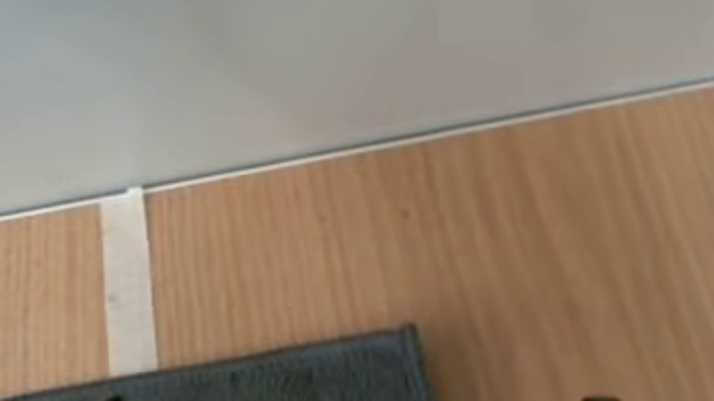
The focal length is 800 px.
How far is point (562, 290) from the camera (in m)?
0.198
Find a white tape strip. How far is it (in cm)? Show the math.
Pixel: (124, 237)
Edge pixels: (120, 195), (134, 371)
Span in pixels = √((134 - 120)² + (371 - 195)²) = 177 px
Actual span ≈ 4.6 cm
Distance = focal length · actual span / span in pixels = 800 · 4.6 / 177 = 20.8 cm
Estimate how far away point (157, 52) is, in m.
0.148
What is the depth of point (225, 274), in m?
0.202
